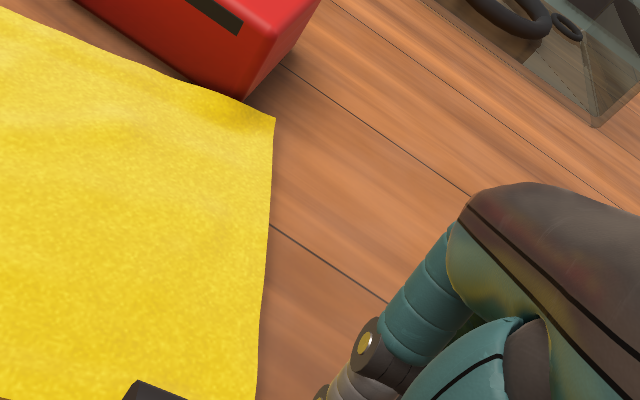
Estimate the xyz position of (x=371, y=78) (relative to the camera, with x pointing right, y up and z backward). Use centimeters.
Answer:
(3.7, 8.7, -43.1)

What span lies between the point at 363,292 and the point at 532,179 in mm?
231

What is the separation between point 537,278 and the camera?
9.2cm

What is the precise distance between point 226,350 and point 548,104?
468 mm

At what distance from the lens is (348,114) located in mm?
383

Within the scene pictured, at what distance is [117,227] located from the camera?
23.4 cm

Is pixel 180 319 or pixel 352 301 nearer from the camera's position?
pixel 180 319

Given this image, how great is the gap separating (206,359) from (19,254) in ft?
0.242

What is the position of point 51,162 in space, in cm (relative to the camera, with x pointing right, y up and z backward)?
(-10.6, 1.5, -23.8)

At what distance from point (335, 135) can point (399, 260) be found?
90 millimetres

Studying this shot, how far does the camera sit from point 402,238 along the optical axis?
0.328 metres

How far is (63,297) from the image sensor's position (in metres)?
0.204

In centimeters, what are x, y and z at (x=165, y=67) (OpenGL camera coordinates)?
(-8.2, 7.0, -32.0)

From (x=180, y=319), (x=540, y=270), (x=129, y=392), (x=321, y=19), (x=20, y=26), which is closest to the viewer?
(x=540, y=270)

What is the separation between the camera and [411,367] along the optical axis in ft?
0.497

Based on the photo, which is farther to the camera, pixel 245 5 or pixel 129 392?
pixel 245 5

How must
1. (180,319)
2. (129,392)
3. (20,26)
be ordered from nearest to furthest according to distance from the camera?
(129,392)
(180,319)
(20,26)

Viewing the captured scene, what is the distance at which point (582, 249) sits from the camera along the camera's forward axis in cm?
8.7

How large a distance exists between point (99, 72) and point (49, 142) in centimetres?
5.6

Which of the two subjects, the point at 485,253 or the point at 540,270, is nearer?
the point at 540,270

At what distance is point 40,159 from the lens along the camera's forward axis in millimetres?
236

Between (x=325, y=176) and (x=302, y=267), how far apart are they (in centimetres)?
7.0

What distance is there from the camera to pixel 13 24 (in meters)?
0.275
